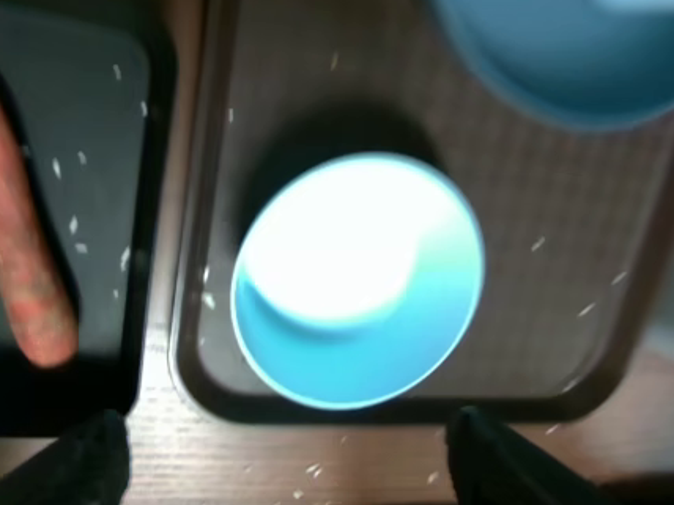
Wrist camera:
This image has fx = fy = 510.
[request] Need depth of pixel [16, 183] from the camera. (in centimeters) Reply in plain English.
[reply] Pixel [16, 183] is at a depth of 19.7 centimeters.
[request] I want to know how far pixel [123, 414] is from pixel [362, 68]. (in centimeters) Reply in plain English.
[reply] Pixel [123, 414] and pixel [362, 68] are 21.0 centimeters apart.
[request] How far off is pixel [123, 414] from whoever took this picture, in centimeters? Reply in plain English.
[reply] From the viewpoint of this photo, pixel [123, 414] is 24.8 centimeters away.
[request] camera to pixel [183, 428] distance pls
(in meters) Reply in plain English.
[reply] From the viewpoint of this photo, pixel [183, 428] is 0.275 meters away.
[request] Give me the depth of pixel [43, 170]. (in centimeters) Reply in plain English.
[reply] Along the camera's viewing axis, pixel [43, 170] is 21.4 centimeters out.
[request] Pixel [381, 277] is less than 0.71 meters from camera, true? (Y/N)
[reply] Y
